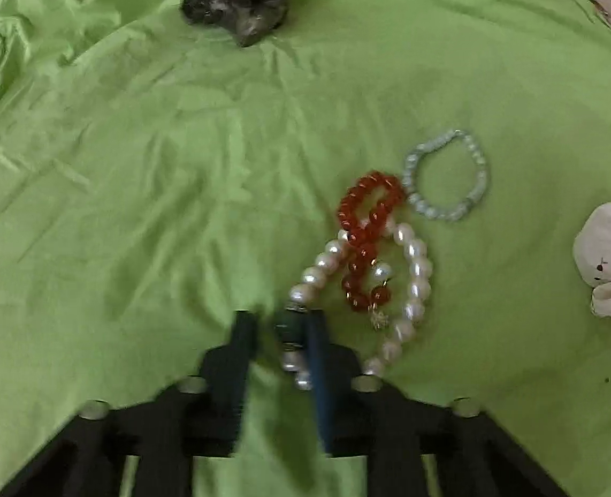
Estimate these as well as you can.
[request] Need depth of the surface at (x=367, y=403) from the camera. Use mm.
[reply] 72mm.
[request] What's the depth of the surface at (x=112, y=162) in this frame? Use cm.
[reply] 16.7cm.
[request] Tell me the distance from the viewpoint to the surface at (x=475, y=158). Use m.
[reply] 0.161m.
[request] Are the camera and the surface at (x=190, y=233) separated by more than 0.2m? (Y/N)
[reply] N.
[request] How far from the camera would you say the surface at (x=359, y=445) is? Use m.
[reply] 0.066m.
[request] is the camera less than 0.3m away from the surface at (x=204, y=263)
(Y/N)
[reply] Y.
